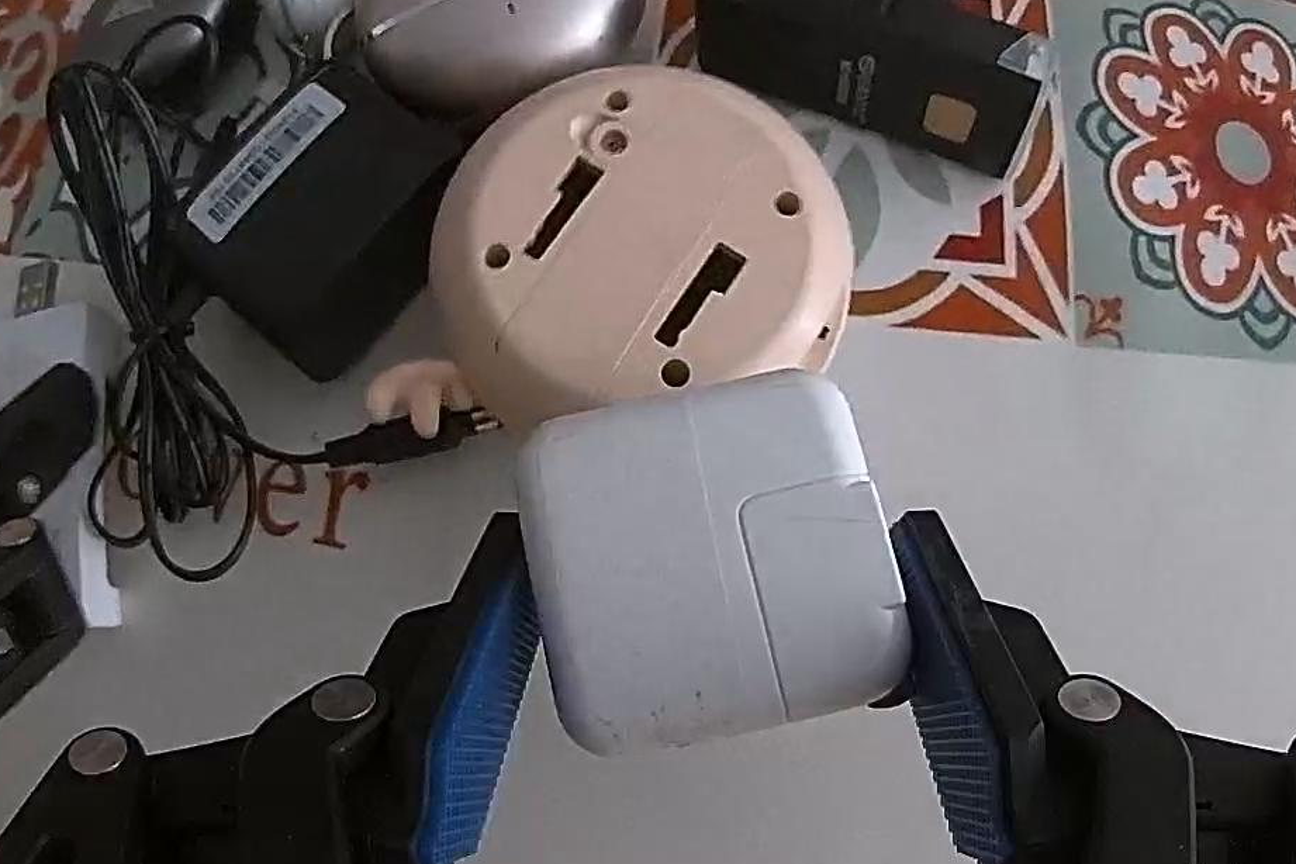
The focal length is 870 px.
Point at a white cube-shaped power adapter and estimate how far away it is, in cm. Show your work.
Location: (702, 611)
Endpoints: (535, 598), (891, 527)
Apparent size = sqrt((891 - 535)^2 + (598 - 527)^2) = 363 px
True size ≈ 4.3 cm
Depth = focal length * true size / apparent size = 870 * 4.3 / 363 = 10.3 cm
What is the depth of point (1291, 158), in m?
0.17
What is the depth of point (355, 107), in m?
0.16
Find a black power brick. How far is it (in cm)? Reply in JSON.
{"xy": [322, 217], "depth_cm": 15.0}
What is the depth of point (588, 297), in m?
0.13
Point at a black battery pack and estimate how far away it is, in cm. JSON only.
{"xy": [857, 48], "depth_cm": 16.0}
